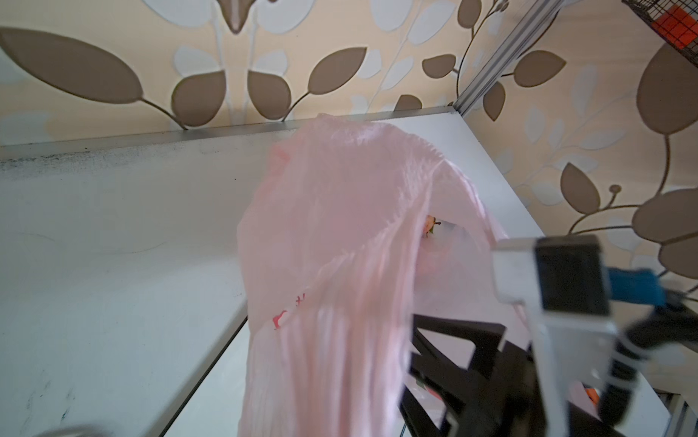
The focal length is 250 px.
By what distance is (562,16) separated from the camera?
0.515m

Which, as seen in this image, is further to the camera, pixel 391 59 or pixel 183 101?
pixel 391 59

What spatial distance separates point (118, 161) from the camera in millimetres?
323

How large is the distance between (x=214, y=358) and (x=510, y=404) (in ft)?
0.898

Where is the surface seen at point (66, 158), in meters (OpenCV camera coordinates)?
(-0.349, -0.069, 0.303)

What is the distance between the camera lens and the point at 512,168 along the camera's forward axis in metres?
0.664

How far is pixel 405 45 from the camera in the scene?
458 mm

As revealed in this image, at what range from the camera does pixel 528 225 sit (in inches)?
22.39

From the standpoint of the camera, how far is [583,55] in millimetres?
504

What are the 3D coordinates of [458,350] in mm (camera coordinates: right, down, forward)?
(131, 148, 306)

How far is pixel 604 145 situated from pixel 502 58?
276 millimetres

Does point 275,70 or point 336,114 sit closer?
point 275,70

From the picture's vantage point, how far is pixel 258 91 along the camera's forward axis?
0.399 metres

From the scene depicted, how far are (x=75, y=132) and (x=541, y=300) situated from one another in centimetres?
51.2

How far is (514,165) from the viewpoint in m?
0.659

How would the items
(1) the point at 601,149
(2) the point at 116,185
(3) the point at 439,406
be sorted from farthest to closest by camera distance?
(1) the point at 601,149
(2) the point at 116,185
(3) the point at 439,406

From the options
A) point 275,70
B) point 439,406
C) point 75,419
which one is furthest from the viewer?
point 275,70

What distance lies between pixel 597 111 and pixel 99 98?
83.2 cm

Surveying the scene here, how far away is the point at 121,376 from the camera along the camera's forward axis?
9.49 inches

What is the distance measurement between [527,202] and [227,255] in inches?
27.62

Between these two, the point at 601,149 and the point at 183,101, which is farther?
the point at 601,149

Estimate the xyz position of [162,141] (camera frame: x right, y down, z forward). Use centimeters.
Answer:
(-27.7, -10.7, 36.7)

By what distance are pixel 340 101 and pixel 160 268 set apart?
400mm
